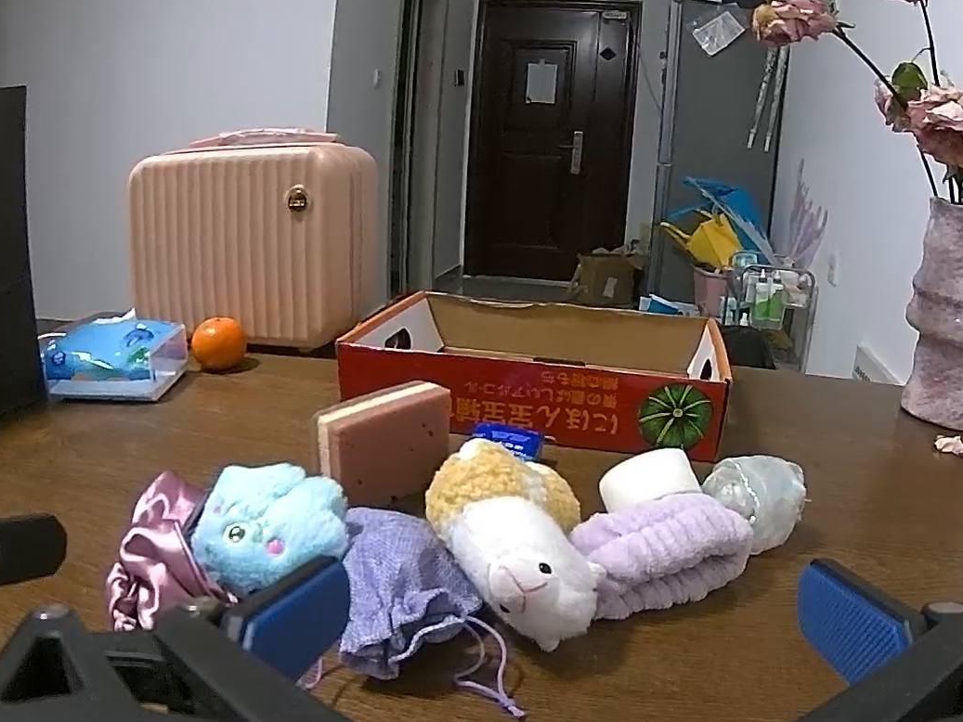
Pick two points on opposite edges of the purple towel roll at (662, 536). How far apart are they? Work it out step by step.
Physical span ≈ 6.2 cm
Opposite edges: (653, 498), (680, 604)
Span in pixels = √((680 − 653)² + (604 − 498)²) = 109 px
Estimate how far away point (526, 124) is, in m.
4.712
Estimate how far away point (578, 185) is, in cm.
482.7
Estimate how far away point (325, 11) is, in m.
2.510
